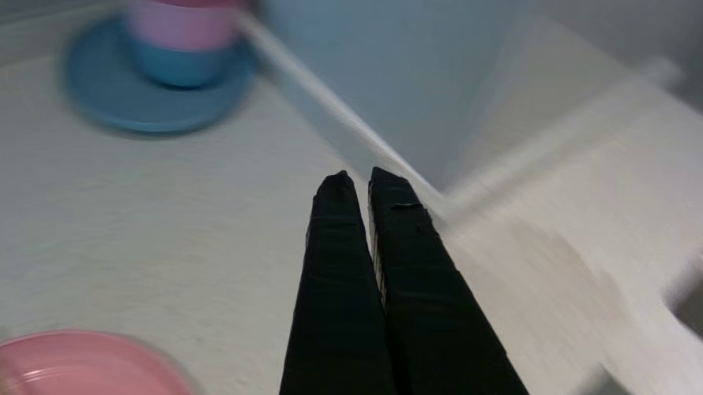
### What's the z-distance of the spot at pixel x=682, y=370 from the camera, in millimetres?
443mm

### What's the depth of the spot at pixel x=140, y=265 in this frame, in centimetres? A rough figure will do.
42cm

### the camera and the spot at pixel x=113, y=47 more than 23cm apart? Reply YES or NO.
YES

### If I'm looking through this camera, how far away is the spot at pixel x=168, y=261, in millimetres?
423mm

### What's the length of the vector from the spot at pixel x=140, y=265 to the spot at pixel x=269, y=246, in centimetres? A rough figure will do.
11cm

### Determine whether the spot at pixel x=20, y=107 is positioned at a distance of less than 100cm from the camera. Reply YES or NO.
YES

